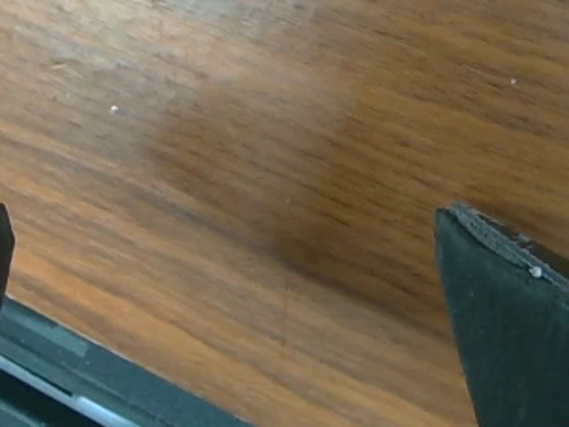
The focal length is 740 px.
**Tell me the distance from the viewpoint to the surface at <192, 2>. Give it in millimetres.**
159 millimetres.

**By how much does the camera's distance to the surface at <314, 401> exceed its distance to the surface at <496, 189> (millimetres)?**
37 millimetres.

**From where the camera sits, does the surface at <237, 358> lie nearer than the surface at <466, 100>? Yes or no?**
No.

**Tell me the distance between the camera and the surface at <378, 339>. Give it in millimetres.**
182 millimetres.

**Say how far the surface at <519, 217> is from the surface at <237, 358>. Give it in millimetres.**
81 millimetres.

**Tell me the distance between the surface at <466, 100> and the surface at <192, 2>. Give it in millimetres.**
62 millimetres.

